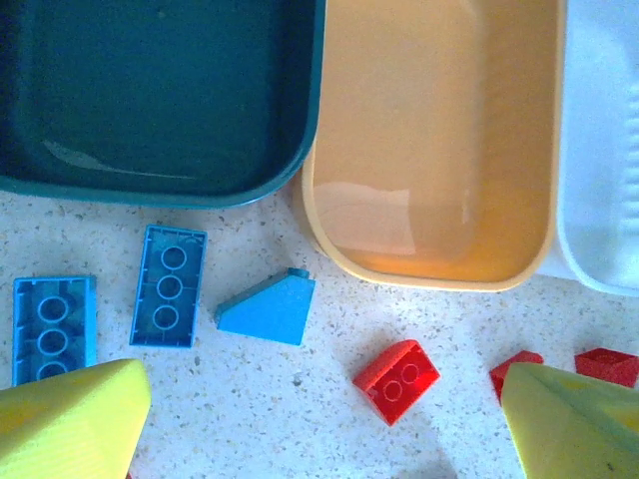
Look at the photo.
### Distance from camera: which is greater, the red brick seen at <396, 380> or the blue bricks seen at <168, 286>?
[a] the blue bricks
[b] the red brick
b

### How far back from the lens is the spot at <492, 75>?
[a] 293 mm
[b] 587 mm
a

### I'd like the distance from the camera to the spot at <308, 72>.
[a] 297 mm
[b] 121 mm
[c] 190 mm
c

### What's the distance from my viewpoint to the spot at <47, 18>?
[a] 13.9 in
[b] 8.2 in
b

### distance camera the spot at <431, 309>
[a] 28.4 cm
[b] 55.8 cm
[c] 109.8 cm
a

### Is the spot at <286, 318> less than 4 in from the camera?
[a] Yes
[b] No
b

